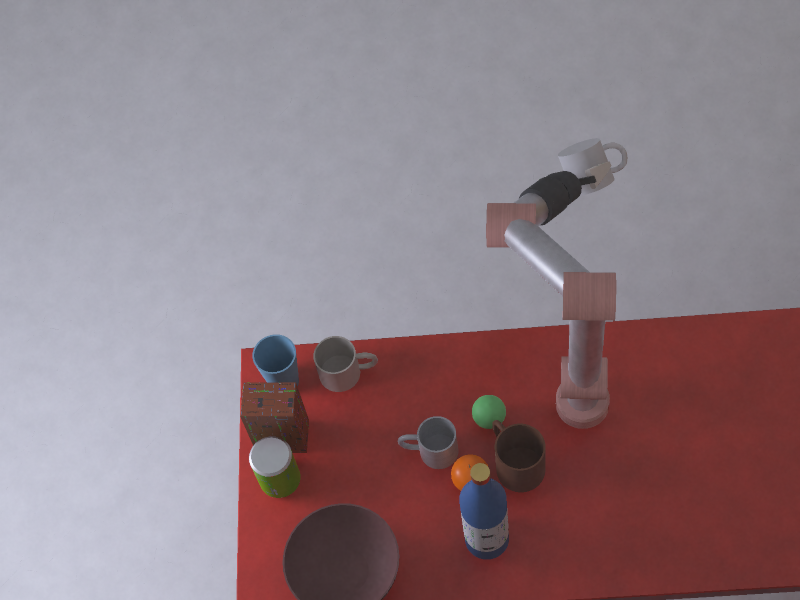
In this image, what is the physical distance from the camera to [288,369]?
2.543 metres

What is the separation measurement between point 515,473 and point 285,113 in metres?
1.803

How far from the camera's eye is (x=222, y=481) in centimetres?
344.7

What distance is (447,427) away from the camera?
8.298ft

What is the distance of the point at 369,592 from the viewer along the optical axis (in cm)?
243.4

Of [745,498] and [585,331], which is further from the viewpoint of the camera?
[745,498]

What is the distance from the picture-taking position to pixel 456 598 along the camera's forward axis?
242.6 cm

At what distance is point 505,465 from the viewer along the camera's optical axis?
2.426 meters

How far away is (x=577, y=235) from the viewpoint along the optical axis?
3692 mm

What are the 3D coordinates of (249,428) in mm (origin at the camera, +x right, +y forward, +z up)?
(-261, 2491, -223)

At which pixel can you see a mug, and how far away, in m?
(519, 456), 2.536 m

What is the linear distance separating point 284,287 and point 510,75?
88.1 centimetres

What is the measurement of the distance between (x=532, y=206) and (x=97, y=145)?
1.975 meters

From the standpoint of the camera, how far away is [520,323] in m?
3.583

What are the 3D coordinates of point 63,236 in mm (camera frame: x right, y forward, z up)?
(-897, 3830, 169)

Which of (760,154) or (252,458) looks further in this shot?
(760,154)

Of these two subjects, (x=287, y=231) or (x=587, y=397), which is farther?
(x=287, y=231)

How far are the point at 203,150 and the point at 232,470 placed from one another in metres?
0.952
